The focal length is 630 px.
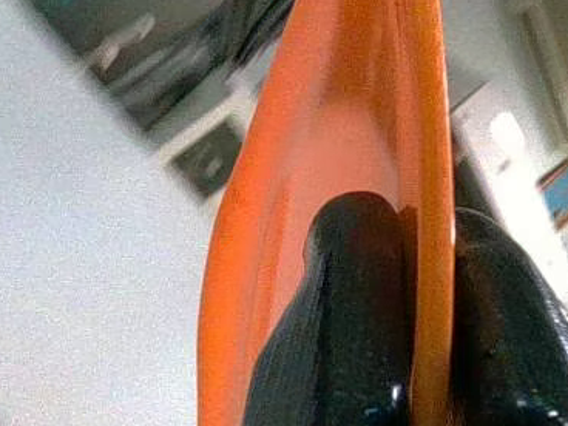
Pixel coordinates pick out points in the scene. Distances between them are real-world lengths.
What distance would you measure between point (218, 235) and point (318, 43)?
102mm

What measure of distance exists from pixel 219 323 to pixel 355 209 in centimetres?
15.6

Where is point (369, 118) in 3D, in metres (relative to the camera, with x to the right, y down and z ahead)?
(0.018, -0.020, 0.131)

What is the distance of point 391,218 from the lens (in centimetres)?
8.1

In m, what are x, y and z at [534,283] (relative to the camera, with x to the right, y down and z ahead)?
(0.027, 0.008, 0.065)

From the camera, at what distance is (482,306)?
0.064 m

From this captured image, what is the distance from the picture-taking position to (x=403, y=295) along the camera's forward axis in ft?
0.227

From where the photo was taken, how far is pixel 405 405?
60mm

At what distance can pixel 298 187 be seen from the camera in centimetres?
17.5

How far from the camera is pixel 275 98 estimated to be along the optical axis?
0.191 metres

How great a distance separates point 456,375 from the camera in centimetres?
6.4

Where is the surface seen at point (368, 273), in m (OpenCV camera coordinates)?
(0.009, 0.007, 0.069)

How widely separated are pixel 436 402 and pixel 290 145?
0.127 meters

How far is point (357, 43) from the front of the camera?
0.442 ft

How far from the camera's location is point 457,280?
0.069 m
